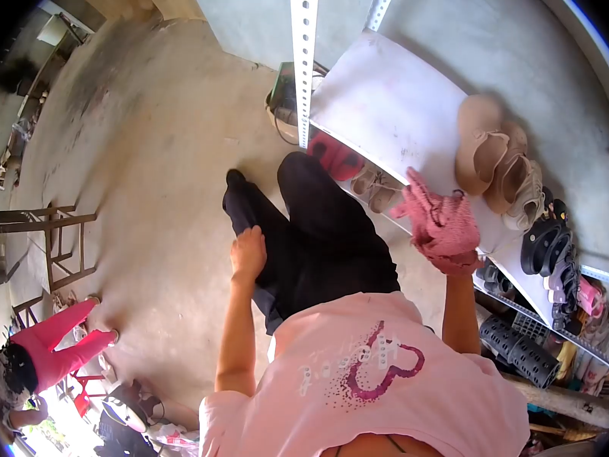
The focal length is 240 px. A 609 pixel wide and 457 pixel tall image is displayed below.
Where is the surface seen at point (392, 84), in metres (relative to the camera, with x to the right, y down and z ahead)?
(0.181, -0.305, 0.401)

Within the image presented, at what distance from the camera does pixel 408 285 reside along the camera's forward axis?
3.824 ft

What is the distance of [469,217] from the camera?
28.4 centimetres

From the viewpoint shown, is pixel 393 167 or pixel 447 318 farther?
pixel 393 167

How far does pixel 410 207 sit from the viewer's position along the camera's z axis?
38.3 centimetres

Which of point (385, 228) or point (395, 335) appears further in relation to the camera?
point (385, 228)

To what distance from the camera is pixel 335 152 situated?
827 millimetres

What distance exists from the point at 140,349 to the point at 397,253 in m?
1.765

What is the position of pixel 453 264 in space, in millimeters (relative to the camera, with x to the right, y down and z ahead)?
(234, 53, 314)

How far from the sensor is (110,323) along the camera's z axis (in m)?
1.167

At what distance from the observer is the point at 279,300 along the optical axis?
1.676 ft

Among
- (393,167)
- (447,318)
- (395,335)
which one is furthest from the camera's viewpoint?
(393,167)

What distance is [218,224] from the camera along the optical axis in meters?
1.139

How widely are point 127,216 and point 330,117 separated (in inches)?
51.62

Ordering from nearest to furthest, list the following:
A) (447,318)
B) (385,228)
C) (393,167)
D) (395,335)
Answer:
(395,335)
(447,318)
(393,167)
(385,228)

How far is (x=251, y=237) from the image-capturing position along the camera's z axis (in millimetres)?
517

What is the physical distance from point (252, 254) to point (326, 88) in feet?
1.223

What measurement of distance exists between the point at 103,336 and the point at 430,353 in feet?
6.721

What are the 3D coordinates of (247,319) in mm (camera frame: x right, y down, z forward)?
(-110, 170, 413)

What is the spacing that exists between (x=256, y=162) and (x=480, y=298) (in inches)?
57.57

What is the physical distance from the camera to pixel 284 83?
2.734ft

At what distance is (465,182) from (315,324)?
0.388m
